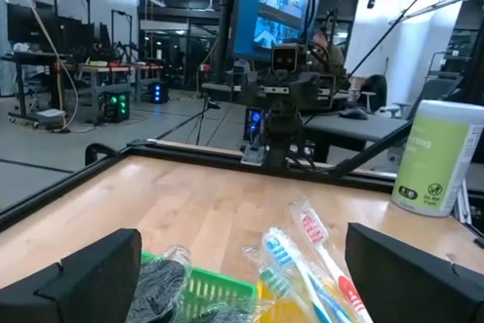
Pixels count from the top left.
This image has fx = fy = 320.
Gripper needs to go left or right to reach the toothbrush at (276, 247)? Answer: right
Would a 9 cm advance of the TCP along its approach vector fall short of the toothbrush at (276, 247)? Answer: yep
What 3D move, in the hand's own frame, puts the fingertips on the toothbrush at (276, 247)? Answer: right 4.7 cm, down 10.1 cm, forward 15.2 cm
